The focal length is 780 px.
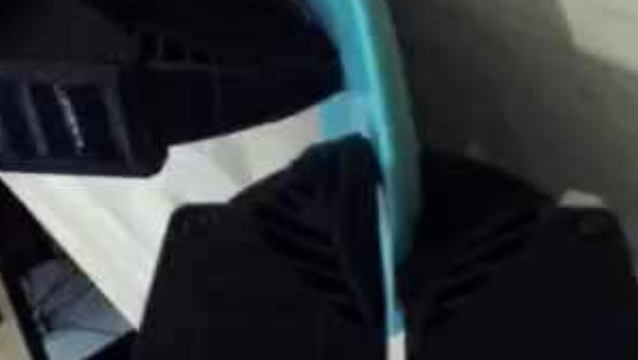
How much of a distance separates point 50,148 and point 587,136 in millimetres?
142

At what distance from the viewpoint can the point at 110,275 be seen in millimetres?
627

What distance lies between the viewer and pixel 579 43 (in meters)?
0.18

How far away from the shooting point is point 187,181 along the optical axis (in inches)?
16.21

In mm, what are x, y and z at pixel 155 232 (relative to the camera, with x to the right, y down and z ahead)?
(-98, 31, 490)

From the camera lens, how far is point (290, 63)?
22.5cm

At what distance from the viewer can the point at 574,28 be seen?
17.5cm

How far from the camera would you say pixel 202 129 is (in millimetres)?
227

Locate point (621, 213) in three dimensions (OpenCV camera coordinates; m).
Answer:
(0.076, 0.008, 0.192)

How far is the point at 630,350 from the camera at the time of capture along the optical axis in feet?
0.40

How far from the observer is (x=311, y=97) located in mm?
233

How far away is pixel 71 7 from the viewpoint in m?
0.22

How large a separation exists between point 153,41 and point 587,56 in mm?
120

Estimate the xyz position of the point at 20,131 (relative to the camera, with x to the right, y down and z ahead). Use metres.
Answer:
(-0.079, -0.013, 0.217)
